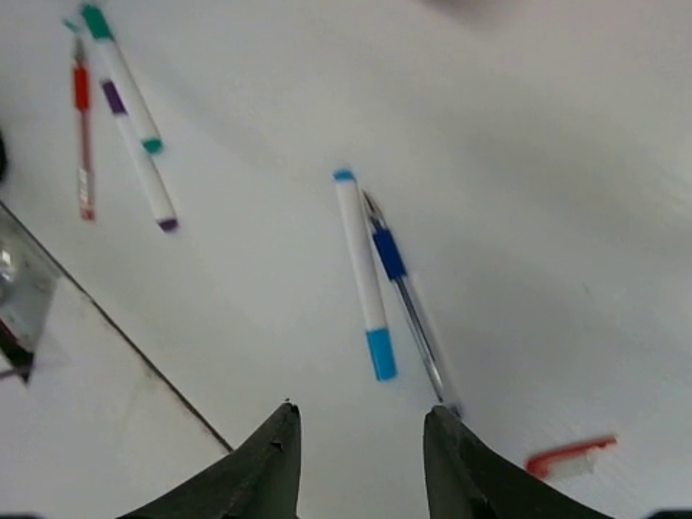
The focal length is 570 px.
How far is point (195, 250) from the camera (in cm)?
39.5
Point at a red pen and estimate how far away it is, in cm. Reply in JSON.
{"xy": [80, 63], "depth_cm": 42.8}
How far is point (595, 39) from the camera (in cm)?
25.4
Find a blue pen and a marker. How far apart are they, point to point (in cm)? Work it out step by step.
Blue pen: pixel (393, 263), depth ≈ 31.4 cm
Marker: pixel (344, 181), depth ≈ 32.5 cm
Difference across the image ≈ 5.6 cm
Depth difference = 32.5 - 31.4 = 1.1 cm
Straight-line distance = sqrt(difference across the image^2 + depth difference^2) = sqrt(5.6^2 + 1.1^2) = 5.7 cm
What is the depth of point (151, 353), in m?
0.43
